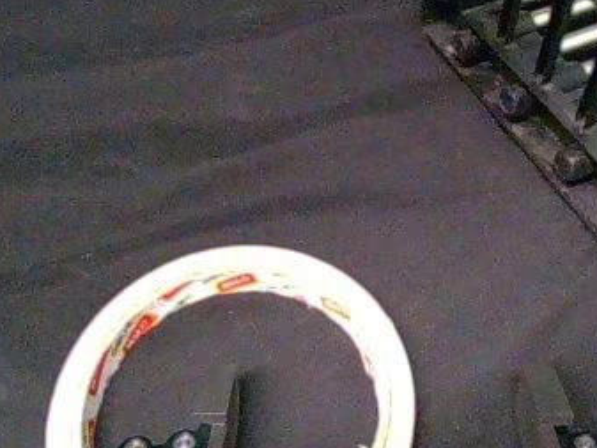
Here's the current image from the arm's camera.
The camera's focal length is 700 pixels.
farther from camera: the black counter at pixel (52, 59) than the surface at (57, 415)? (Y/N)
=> Y
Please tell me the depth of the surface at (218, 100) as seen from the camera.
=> About 26.3 centimetres
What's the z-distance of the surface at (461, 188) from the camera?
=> About 23.0 centimetres
